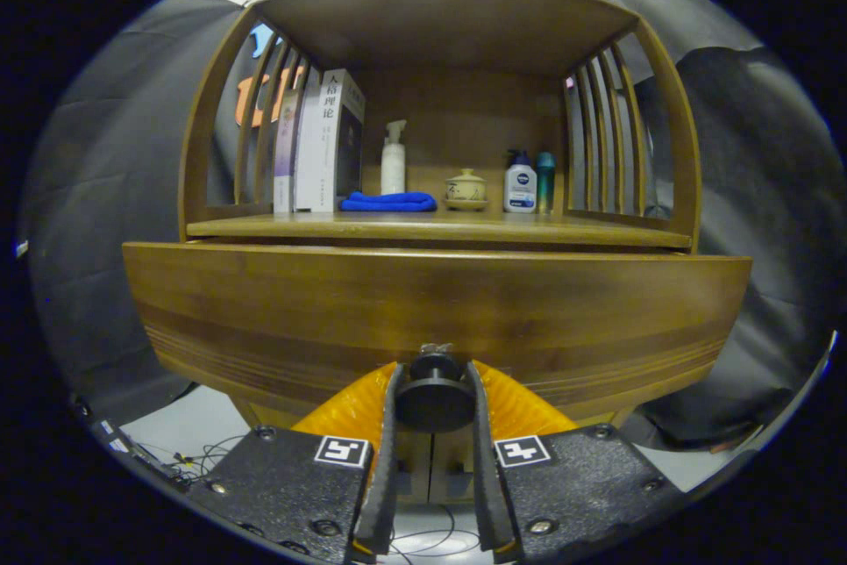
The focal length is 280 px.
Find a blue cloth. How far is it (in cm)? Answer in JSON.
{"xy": [409, 202], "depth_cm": 40.5}
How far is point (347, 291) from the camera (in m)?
0.130
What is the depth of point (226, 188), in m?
0.803
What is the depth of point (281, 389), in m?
0.143
